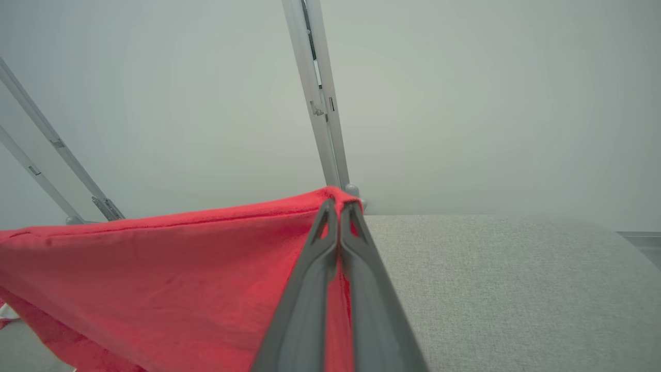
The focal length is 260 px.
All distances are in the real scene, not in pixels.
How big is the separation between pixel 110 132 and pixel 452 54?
103.8 cm

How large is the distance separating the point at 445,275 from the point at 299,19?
22.12 inches

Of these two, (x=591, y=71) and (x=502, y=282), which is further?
(x=591, y=71)

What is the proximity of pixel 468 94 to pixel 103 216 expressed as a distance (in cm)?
141.9

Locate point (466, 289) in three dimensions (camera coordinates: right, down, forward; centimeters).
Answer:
(16.6, 12.7, 30.8)

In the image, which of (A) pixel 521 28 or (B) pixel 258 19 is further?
(B) pixel 258 19

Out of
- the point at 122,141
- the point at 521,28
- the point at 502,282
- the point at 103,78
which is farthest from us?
the point at 122,141

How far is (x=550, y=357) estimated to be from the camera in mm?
236

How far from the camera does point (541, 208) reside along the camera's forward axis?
676 mm

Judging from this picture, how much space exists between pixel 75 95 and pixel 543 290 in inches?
48.54

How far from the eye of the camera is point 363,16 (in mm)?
518

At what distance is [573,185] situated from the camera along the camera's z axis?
62.2 centimetres

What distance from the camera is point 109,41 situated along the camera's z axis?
2.122 feet

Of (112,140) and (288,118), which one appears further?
(112,140)

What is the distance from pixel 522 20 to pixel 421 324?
56.6 centimetres

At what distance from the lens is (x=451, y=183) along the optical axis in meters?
0.694

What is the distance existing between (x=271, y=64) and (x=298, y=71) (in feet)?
0.220

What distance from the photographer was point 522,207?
689 millimetres

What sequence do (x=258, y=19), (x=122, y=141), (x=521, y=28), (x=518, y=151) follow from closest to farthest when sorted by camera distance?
(x=521, y=28), (x=258, y=19), (x=518, y=151), (x=122, y=141)

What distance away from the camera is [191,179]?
875 mm

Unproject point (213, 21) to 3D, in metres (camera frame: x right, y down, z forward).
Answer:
(-0.270, -0.377, 0.575)

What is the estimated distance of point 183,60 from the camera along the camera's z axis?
64.0 centimetres

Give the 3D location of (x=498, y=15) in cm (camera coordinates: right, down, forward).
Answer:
(31.9, -32.3, 46.9)
